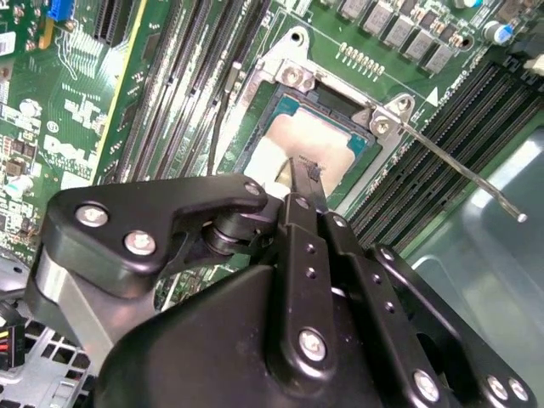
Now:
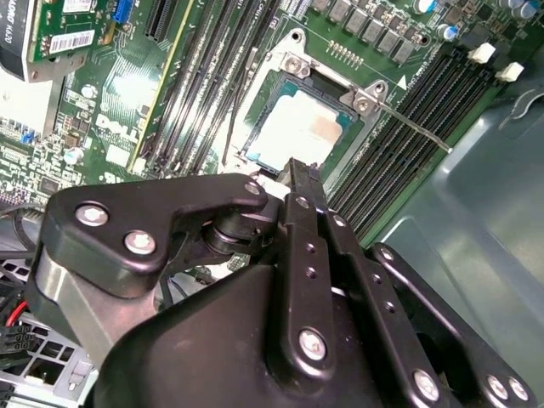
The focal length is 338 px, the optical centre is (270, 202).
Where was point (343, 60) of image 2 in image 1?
[358, 69]
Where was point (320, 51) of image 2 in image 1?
[327, 57]
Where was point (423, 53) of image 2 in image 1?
[463, 60]
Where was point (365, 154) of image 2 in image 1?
[381, 183]
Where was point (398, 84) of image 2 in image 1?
[427, 99]
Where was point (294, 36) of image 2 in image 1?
[294, 37]
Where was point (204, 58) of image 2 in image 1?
[175, 66]
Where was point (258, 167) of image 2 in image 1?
hidden
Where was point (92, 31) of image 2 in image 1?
[11, 34]
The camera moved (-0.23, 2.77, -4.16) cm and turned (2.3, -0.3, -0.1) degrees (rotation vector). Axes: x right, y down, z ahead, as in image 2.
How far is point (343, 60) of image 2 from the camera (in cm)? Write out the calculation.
In image 1: (358, 69)
Lens distortion: small
With the camera's turn undone = (358, 69) rotated by (-2.3, 0.3, 0.1) degrees = (359, 84)
Parallax in y = 84 - 60 = 24 px
Pixels from centre = 84 - 202 = -118 px
Depth = (focal length × move down - pixels from centre × move ahead) / parallax = (338 × 2.77 - (-118) × (-4.16)) / 24 = (936.26 - 490.88) / 24 = 445.38 / 24 = 18.6 cm
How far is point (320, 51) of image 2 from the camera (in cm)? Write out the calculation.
In image 1: (327, 57)
Lens distortion: small
With the camera's turn undone = (327, 57) rotated by (-2.3, 0.3, 0.1) degrees = (328, 73)
Parallax in y = 73 - 51 = 22 px
Pixels from centre = 73 - 202 = -129 px
Depth = (focal length × move down - pixels from centre × move ahead) / parallax = (338 × 2.77 - (-129) × (-4.16)) / 22 = (936.26 - 536.64) / 22 = 399.62 / 22 = 18.2 cm
